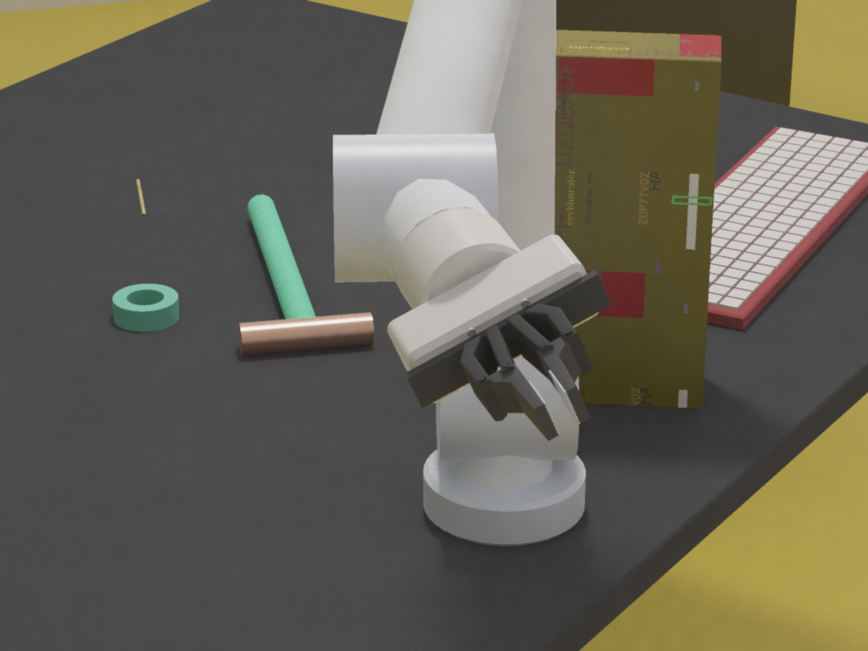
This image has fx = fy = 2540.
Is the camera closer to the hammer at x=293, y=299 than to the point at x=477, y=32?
No
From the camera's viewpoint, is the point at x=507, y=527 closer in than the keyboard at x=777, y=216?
Yes
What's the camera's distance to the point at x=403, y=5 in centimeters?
535 cm
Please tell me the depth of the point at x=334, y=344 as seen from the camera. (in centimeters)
210 cm
